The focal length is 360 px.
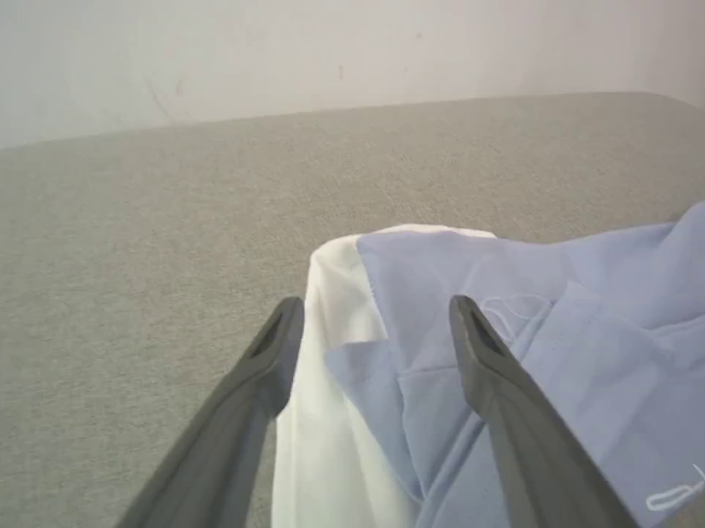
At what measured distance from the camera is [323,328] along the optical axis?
19.8 cm

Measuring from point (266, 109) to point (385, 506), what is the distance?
0.556 m

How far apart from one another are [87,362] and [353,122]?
306 millimetres

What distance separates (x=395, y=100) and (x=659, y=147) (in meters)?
0.398

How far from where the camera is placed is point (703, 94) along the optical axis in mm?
798

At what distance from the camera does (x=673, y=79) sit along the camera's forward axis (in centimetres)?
73.9

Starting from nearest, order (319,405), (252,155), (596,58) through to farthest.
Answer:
(319,405) → (252,155) → (596,58)

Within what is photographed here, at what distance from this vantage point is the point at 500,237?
248 mm

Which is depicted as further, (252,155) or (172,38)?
(172,38)

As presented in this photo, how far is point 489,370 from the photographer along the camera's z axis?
0.075 meters

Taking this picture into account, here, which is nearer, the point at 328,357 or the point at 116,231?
the point at 328,357

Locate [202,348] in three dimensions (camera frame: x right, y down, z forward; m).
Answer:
(-0.079, 0.045, 0.202)

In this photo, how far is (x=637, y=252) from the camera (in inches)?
9.09

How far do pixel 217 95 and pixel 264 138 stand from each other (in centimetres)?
23.1

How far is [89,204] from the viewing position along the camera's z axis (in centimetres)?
29.5

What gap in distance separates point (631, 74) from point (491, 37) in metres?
0.394

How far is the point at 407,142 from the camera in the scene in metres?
0.349

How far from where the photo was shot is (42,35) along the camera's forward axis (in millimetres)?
431

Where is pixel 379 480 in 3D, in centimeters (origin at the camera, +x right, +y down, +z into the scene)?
(1.1, 9.1, 15.3)

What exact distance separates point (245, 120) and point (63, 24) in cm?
25.4

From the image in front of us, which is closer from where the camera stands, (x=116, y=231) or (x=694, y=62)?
(x=116, y=231)

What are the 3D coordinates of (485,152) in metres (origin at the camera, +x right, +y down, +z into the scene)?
(0.127, -0.107, 0.334)

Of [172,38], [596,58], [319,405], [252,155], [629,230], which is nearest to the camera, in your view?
[319,405]
